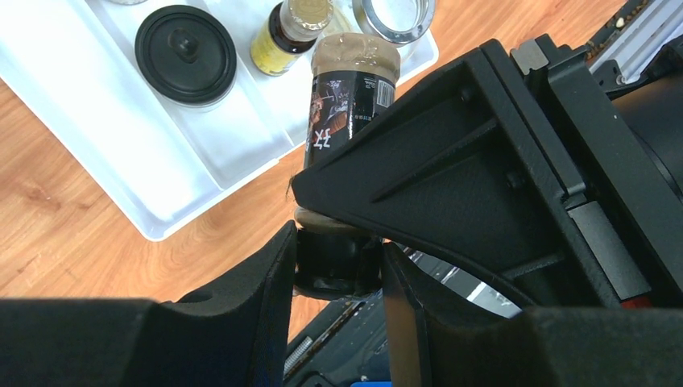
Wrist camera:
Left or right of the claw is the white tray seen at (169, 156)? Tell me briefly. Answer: My answer: left.
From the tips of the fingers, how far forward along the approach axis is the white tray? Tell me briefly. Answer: Roughly 0.158 m.
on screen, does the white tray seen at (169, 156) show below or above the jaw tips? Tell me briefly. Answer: In the frame, the white tray seen at (169, 156) is above the jaw tips.
